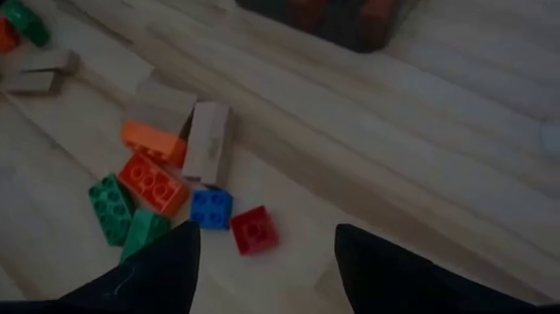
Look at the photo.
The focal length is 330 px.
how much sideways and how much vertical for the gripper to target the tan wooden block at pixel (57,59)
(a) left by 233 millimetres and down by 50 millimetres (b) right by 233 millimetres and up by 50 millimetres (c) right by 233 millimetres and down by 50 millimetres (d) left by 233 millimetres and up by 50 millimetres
(d)
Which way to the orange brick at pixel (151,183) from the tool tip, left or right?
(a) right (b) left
(b)
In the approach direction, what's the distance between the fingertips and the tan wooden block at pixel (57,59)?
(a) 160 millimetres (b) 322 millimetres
(b)
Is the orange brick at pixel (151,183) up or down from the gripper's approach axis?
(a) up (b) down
(b)
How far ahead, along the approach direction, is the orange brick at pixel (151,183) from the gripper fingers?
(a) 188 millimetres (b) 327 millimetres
(a)
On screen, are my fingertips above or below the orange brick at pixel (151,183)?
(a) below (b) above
(a)
